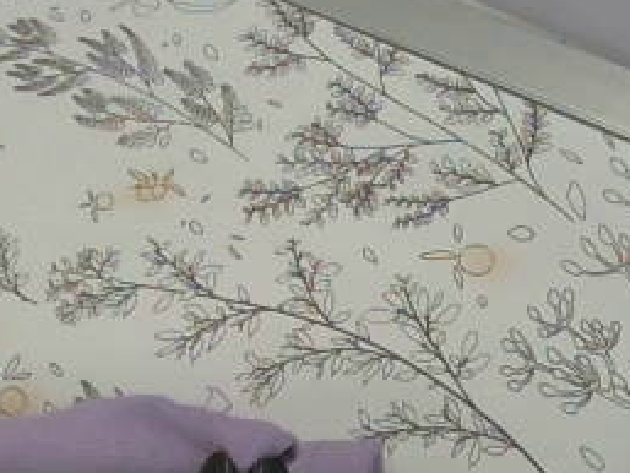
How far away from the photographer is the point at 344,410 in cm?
24.0

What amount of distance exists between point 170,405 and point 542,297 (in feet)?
0.32

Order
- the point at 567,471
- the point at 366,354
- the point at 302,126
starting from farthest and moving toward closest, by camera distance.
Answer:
the point at 302,126 > the point at 366,354 > the point at 567,471

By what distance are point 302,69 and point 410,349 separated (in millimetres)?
95

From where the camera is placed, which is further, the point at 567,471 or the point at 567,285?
the point at 567,285

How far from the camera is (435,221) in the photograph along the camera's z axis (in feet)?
0.86

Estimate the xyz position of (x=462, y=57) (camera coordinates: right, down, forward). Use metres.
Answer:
(0.042, -0.051, 0.287)

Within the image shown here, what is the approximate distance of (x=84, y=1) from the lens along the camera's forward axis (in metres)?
0.32

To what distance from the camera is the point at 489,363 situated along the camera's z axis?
0.789 feet

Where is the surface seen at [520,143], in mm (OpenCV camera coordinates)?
(55, -25, 269)

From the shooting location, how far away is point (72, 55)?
310 millimetres

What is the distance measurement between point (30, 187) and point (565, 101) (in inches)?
6.13

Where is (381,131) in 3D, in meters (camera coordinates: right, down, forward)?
(0.018, -0.029, 0.278)

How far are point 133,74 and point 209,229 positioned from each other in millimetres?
62

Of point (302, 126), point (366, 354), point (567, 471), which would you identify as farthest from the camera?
point (302, 126)

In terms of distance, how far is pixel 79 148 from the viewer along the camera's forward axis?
0.29 m

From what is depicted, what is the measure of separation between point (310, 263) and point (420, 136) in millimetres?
48

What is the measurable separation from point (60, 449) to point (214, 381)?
1.77 inches

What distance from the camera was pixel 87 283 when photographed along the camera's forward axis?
0.27m

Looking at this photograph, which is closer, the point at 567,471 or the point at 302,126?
the point at 567,471

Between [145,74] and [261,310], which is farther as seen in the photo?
[145,74]

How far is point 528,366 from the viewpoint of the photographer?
0.784 feet

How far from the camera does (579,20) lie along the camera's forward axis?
0.29 meters
